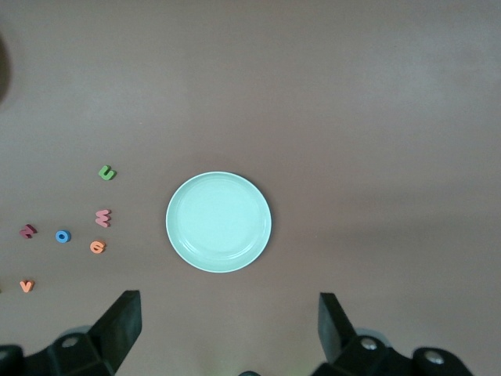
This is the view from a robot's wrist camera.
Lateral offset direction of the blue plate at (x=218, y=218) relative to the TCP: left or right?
I'd say left.
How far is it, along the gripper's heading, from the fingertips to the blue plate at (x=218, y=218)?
Something like 16.7 in.
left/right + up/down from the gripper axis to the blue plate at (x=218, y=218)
Move the gripper 2.1 in left and 1.9 in down.
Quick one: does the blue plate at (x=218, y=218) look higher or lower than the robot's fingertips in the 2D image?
In the 2D image, the blue plate at (x=218, y=218) appears higher than the robot's fingertips.
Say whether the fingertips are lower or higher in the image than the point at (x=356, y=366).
The fingertips are higher in the image.
